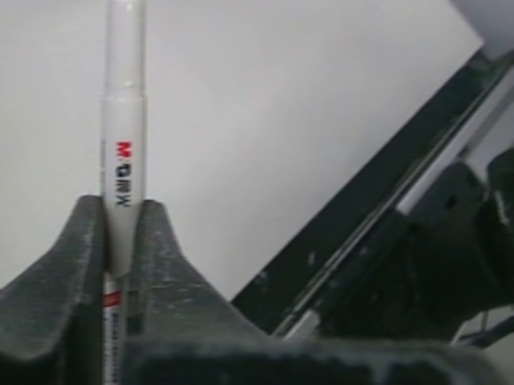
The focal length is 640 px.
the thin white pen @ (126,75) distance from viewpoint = 130 millimeters
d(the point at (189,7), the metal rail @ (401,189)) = 199 millimeters
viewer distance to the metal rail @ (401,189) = 478 millimeters
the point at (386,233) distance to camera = 447 millimeters
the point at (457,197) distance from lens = 490 millimeters
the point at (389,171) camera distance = 480 millimeters
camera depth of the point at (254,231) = 390 millimeters
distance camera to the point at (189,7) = 424 millimeters
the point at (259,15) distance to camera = 460 millimeters
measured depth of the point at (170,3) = 416 millimeters
